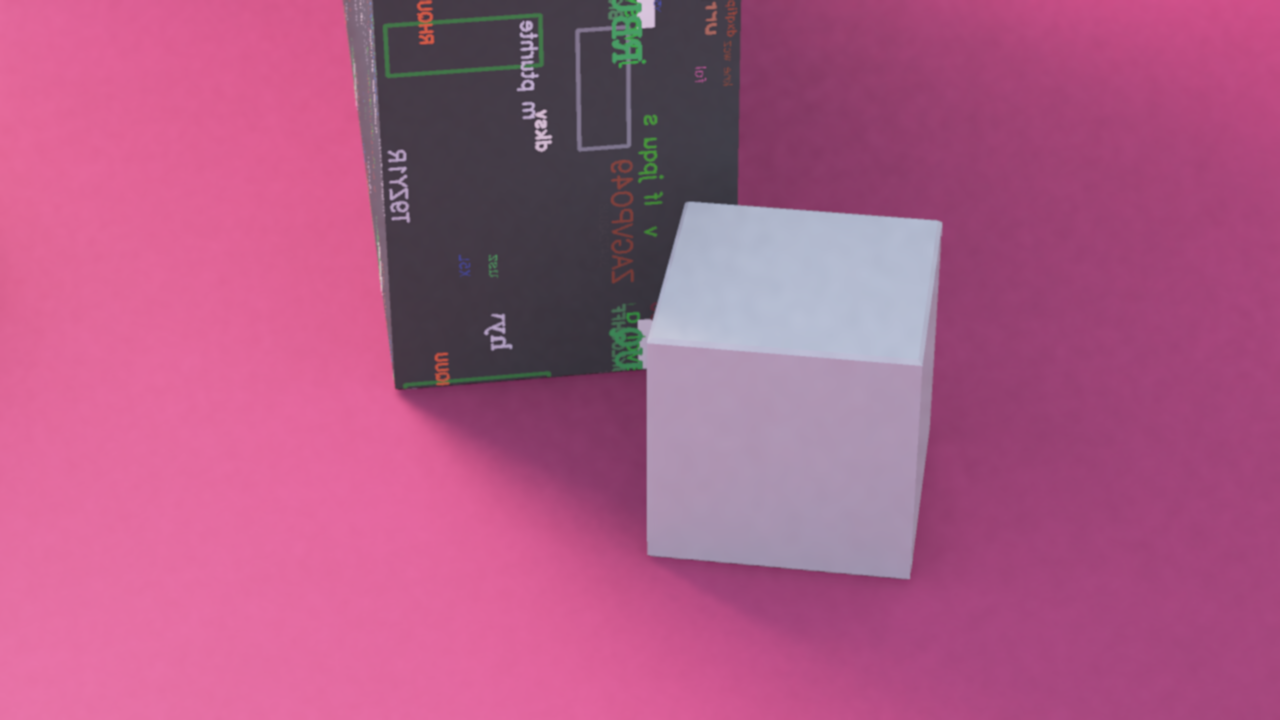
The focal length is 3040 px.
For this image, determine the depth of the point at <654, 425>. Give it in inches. 16 in
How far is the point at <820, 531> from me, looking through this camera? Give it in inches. 16 in
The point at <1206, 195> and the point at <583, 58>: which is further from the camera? the point at <1206, 195>
